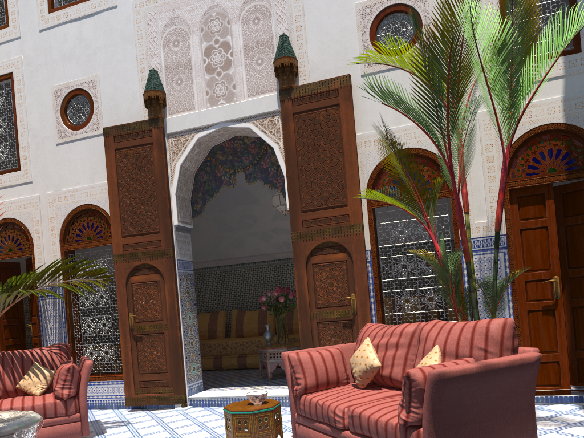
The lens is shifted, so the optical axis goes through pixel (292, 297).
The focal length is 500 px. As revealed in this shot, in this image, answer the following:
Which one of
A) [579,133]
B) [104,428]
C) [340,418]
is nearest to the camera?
[340,418]

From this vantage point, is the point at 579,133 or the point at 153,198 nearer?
the point at 579,133

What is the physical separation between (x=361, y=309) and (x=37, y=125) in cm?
361

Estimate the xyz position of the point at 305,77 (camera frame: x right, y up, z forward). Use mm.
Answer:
(106, 1743, 3956)

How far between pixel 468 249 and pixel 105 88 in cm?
360

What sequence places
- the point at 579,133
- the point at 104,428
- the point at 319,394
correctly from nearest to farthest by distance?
the point at 319,394, the point at 579,133, the point at 104,428

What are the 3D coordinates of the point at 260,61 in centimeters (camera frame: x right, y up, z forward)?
(-25, 192, 407)

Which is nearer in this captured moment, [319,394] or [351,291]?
[319,394]

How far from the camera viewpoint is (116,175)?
441 centimetres

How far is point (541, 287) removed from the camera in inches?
137

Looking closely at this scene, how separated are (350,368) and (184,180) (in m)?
2.36

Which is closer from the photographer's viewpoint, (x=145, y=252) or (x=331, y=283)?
(x=331, y=283)

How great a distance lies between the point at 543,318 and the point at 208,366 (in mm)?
3864

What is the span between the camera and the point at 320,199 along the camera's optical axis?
3872mm

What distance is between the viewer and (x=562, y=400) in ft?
11.2

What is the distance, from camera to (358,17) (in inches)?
150

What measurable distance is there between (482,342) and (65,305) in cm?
393

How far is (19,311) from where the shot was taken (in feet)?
17.3

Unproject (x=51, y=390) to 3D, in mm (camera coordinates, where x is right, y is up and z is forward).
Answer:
(-1793, -692, 3717)

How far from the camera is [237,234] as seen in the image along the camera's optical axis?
669cm

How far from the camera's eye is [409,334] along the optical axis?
270 centimetres

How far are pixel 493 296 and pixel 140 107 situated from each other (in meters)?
3.42

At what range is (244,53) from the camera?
13.5 ft
